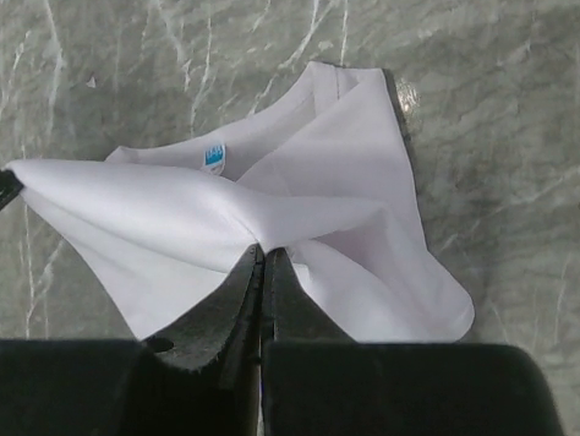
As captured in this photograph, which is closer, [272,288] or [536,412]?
[536,412]

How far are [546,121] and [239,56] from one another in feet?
0.612

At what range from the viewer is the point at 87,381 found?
0.106 feet

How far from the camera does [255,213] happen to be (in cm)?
15.0

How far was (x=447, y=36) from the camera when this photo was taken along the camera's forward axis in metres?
0.252

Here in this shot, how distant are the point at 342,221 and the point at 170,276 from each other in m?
0.109

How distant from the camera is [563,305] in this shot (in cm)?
25.2

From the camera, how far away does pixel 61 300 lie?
44.7 cm

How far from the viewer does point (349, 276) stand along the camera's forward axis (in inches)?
7.24

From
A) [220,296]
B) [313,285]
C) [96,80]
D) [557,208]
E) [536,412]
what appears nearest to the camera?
[536,412]

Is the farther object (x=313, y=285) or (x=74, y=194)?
(x=74, y=194)

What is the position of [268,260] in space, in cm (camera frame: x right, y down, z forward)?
(-0.6, 1.1, 12.6)

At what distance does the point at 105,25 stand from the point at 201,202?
0.862 ft

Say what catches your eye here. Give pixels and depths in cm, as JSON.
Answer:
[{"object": "cloth", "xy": [152, 206], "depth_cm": 18.4}, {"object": "label", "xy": [213, 157], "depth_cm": 32.7}]

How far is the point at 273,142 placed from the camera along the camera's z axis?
306 millimetres

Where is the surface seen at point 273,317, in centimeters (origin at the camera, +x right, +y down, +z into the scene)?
(-0.3, 1.8, 8.9)

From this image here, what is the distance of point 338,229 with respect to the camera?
19.1cm

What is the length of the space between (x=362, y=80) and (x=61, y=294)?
341 mm
